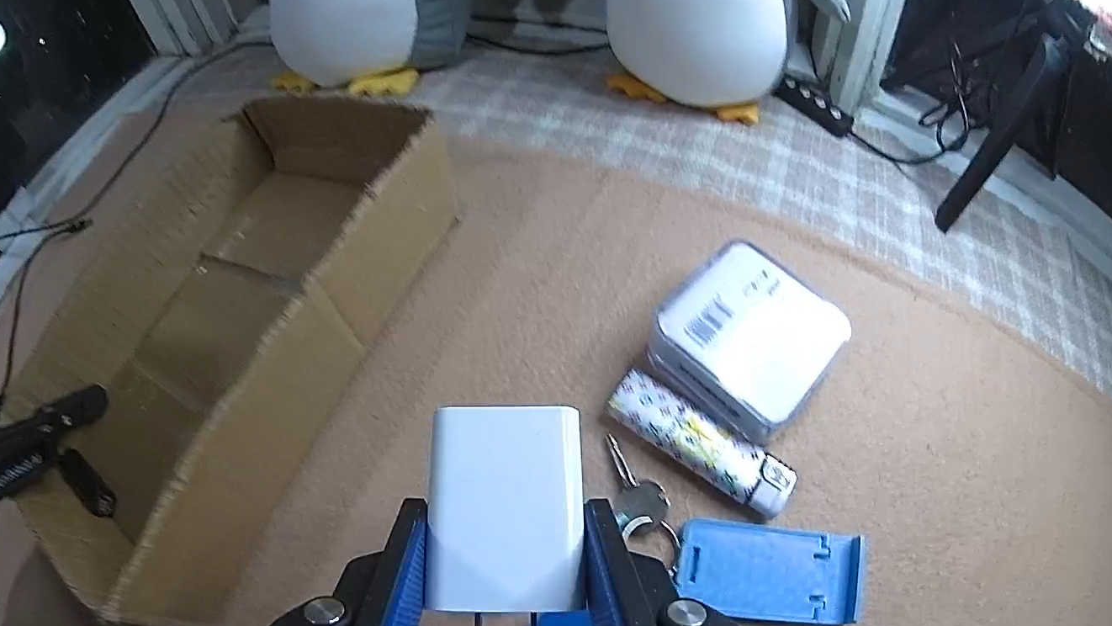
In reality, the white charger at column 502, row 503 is 0.03 meters wide.
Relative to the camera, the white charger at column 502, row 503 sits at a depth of 0.11 meters.
